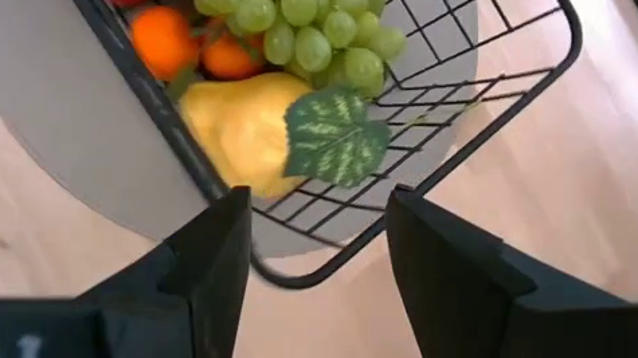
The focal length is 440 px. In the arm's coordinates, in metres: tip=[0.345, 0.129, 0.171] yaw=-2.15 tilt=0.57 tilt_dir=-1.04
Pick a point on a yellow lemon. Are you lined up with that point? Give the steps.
Yellow lemon: at (241, 129)
Going straight down, the gripper lands at: (222, 193)
Offset right in the image ≈ 0.000 m
Offset up in the image ≈ 0.033 m
Image right, in the arm's axes = (cos(yaw), sin(yaw)) = (cos(-2.15), sin(-2.15)) = (-0.547, -0.837)
Image up, in the arm's axes = (-sin(yaw), cos(yaw)) = (0.837, -0.547)
Move = offset right × image right + offset up × image up = 0.000 × (-0.547, -0.837) + 0.033 × (0.837, -0.547) = (0.028, -0.018) m
New position = tip + move = (0.345, 0.129) + (0.028, -0.018) = (0.373, 0.111) m
Distance to move = √(0.028² + (-0.018)²) = 0.033 m
Lined up (within 0.02 m)? 0.033 ≥ 0.02, so no
